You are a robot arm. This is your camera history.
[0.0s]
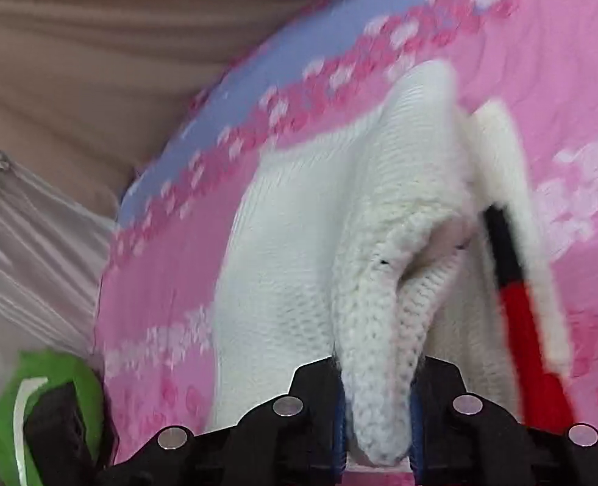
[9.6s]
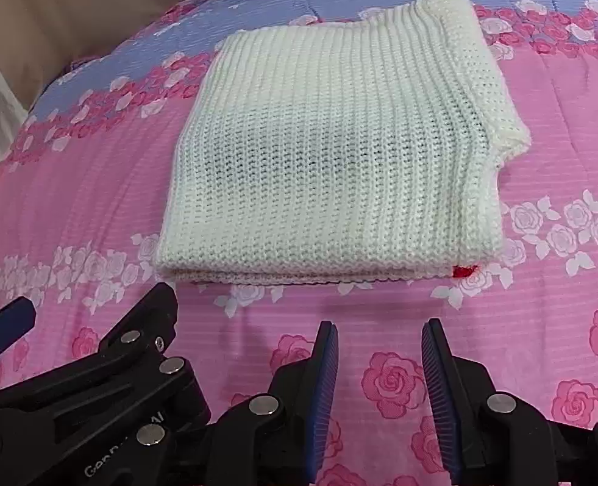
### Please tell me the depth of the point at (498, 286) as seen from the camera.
approx. 0.217 metres

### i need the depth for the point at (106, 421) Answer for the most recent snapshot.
approx. 0.086 metres

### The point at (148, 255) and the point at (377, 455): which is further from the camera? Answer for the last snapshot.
the point at (148, 255)

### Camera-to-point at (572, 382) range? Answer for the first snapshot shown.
approx. 0.160 metres

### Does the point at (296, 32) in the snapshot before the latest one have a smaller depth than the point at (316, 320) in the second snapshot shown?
nope

